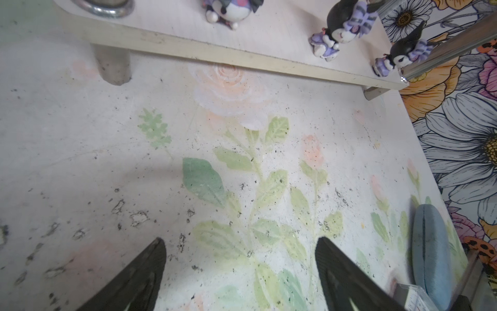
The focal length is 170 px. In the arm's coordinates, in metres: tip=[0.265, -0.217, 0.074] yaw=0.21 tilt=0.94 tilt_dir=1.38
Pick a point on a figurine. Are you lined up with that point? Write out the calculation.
Figurine: pixel (352, 16)
Where the gripper would land if it went straight down: (204, 241)
Offset right in the picture ≈ 0.087 m
Offset up in the picture ≈ 0.172 m
Picture right, in the arm's axes = (cos(yaw), sin(yaw)) = (cos(0.21), sin(0.21)) = (0.978, 0.208)
Picture up, in the arm's axes = (-sin(yaw), cos(yaw)) = (-0.208, 0.978)
Move = offset right × picture right + offset up × picture up = 0.087 × (0.978, 0.208) + 0.172 × (-0.208, 0.978) = (0.049, 0.186) m
New position = tip + move = (0.265, -0.217) + (0.049, 0.186) = (0.314, -0.031) m
Length of the move = √(0.049² + 0.186²) = 0.192 m
Lined up (within 0.02 m)? 0.192 ≥ 0.02, so no
